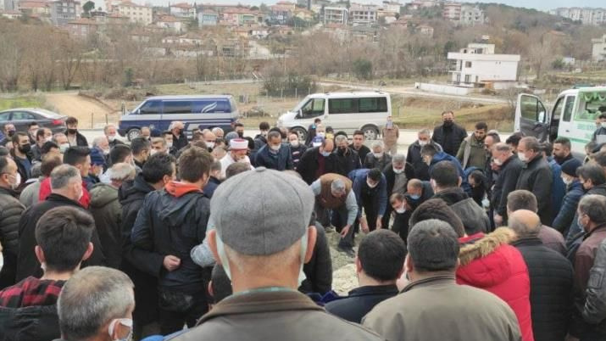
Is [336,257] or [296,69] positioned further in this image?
[296,69]

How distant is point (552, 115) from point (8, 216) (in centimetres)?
1510

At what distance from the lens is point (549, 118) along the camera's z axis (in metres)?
16.4

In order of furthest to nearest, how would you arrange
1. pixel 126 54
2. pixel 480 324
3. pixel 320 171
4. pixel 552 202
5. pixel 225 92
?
pixel 126 54, pixel 225 92, pixel 320 171, pixel 552 202, pixel 480 324

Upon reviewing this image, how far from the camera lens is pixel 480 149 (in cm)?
921

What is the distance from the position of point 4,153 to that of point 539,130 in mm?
13866

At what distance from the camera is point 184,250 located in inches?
155

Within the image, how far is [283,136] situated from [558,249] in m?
7.39

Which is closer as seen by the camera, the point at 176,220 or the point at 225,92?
the point at 176,220

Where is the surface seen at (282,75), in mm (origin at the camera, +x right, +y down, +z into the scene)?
(-2033, -9520, 55119)

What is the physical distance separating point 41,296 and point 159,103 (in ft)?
71.8

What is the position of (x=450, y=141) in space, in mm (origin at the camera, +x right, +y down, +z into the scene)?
(2892, -573, 10627)

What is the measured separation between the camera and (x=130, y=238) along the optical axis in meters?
4.09

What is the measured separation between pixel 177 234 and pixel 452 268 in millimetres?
2103

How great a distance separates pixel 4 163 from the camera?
16.5ft

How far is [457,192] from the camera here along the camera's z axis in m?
5.26

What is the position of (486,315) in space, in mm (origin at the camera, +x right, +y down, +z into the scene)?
(818, 646, 2398)

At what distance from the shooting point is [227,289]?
285 cm

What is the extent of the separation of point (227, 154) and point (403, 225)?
8.63 ft

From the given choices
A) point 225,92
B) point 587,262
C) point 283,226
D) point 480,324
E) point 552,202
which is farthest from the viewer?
point 225,92

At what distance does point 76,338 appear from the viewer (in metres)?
2.26

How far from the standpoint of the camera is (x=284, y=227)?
1.38 meters

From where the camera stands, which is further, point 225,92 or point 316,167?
point 225,92
